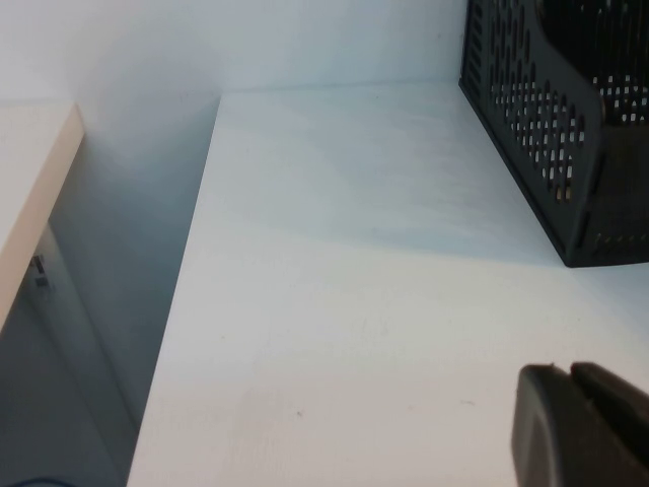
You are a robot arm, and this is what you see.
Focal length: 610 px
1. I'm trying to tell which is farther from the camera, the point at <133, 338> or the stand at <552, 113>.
point at <133, 338>
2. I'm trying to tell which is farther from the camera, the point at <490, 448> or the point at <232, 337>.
point at <232, 337>
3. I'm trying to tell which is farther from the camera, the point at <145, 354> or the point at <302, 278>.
point at <145, 354>
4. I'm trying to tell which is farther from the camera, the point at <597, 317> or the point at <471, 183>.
point at <471, 183>
